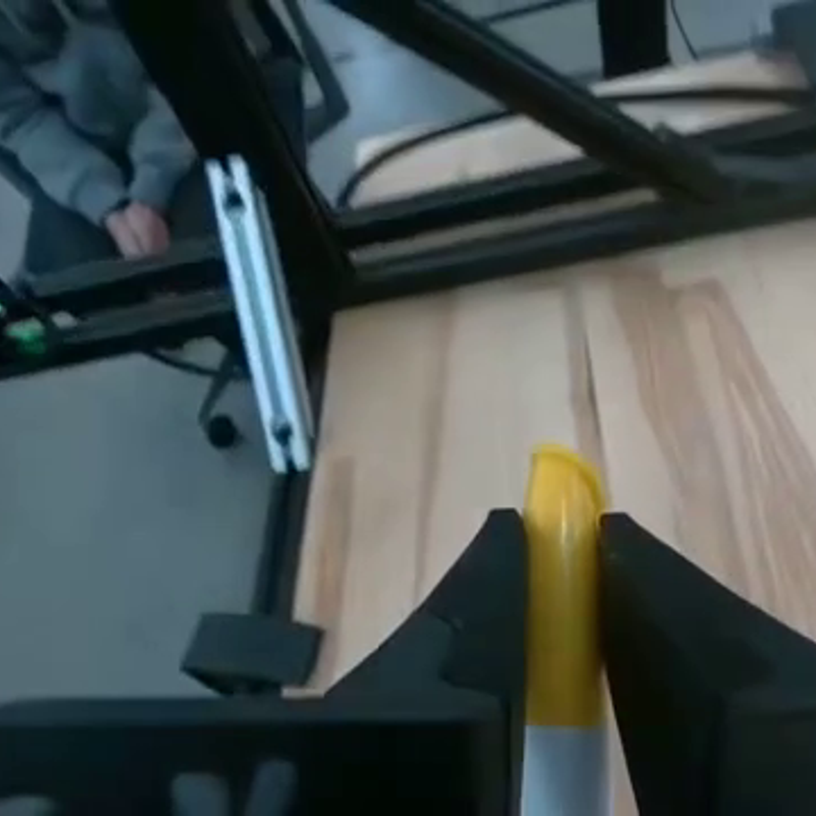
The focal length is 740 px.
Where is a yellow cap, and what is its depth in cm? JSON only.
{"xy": [565, 488], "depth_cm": 10.6}
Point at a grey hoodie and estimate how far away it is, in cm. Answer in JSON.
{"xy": [66, 103], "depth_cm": 102.6}
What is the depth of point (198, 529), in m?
1.405
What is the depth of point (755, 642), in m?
0.067
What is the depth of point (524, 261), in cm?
40.9
